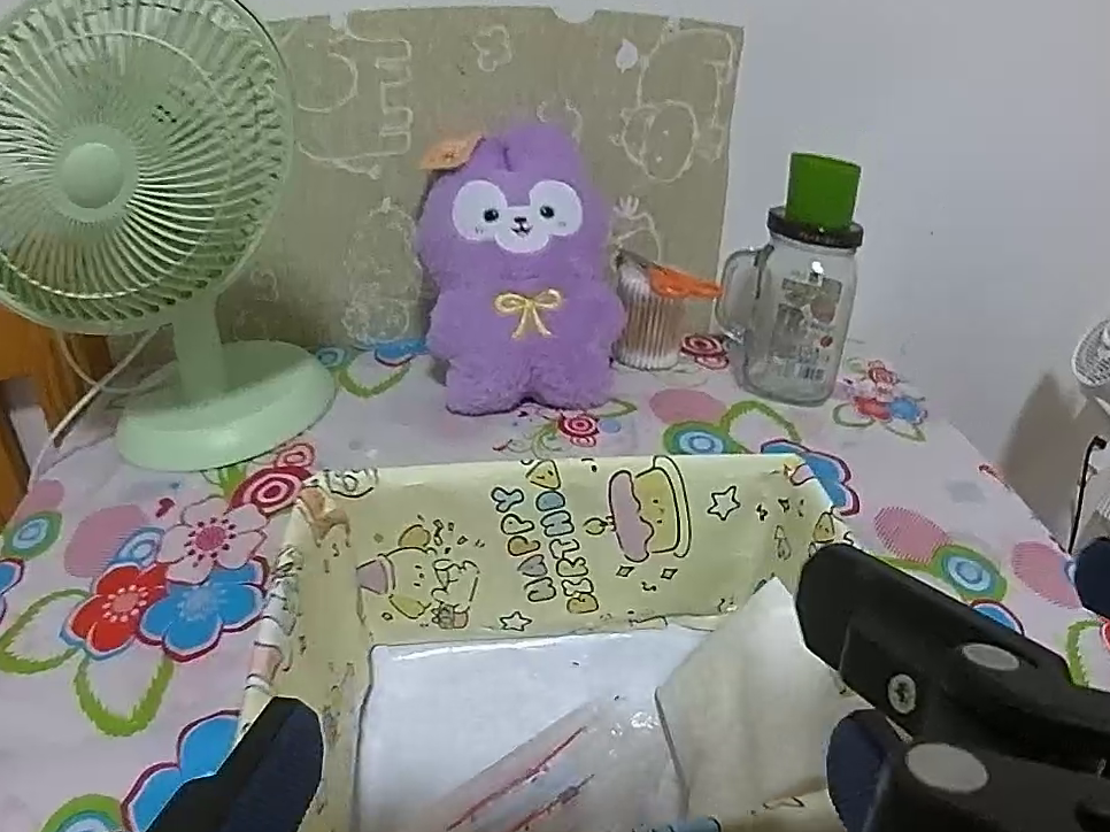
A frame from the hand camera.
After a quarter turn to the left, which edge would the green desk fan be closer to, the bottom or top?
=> bottom
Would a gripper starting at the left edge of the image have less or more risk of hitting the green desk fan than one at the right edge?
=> more
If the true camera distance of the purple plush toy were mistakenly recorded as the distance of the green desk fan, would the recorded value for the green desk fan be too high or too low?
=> too high
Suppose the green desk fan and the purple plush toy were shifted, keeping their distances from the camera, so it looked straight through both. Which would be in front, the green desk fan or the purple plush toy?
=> the green desk fan
